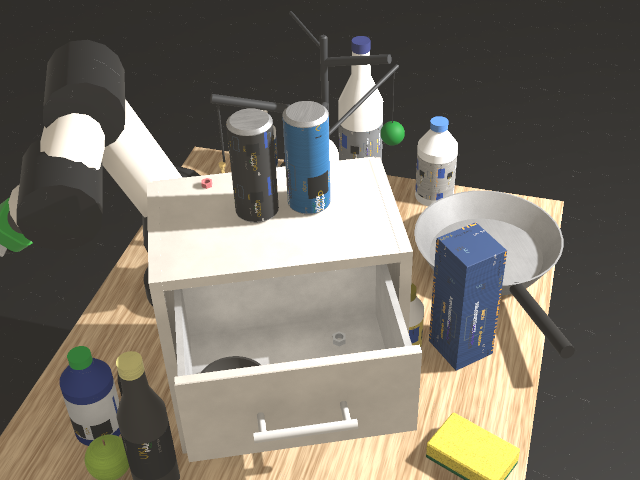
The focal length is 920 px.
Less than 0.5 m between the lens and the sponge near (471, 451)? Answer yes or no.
no

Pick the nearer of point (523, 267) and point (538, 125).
point (523, 267)

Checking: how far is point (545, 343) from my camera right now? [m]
2.3 m

